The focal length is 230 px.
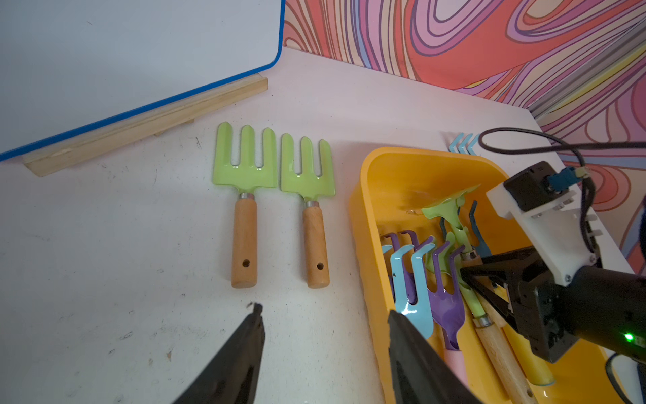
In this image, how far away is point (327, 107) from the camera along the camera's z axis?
36.0 cm

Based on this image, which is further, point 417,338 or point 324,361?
point 324,361

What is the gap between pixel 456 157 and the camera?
0.29 meters

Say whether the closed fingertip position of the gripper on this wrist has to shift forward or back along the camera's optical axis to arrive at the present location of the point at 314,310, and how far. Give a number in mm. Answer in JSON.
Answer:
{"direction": "forward", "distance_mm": 130}

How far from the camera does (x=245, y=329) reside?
81 millimetres

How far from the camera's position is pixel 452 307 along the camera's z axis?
0.26 metres

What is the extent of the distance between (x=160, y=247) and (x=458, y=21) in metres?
0.60

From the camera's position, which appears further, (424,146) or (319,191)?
(424,146)

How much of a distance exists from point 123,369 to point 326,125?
320mm

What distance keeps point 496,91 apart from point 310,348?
0.73 m

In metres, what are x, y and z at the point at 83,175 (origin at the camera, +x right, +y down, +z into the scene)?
(-0.223, -0.020, 0.209)

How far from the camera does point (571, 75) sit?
585 mm

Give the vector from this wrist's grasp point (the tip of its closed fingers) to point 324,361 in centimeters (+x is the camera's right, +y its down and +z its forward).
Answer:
(0.1, 9.1, 11.5)

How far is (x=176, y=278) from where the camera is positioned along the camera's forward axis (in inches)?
7.84

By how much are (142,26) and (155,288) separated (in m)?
0.20

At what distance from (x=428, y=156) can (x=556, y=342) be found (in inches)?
7.75

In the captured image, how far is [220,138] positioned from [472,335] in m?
0.37

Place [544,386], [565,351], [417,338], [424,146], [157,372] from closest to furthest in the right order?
[417,338] → [157,372] → [565,351] → [544,386] → [424,146]

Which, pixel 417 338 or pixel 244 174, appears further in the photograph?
pixel 244 174

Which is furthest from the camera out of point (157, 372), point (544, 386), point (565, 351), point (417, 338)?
point (544, 386)

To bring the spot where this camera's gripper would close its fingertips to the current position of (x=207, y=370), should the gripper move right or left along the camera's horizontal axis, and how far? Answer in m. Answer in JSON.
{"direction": "left", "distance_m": 0.033}

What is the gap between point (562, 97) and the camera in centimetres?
61.5

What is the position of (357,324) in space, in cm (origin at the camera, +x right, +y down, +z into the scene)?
(3.5, 12.2, 23.4)

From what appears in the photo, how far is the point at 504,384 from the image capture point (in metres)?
0.25

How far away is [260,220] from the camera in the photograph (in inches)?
9.68

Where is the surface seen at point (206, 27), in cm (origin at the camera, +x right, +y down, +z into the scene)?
(-10.7, -14.6, 20.5)

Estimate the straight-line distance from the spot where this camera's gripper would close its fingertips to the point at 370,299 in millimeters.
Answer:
136
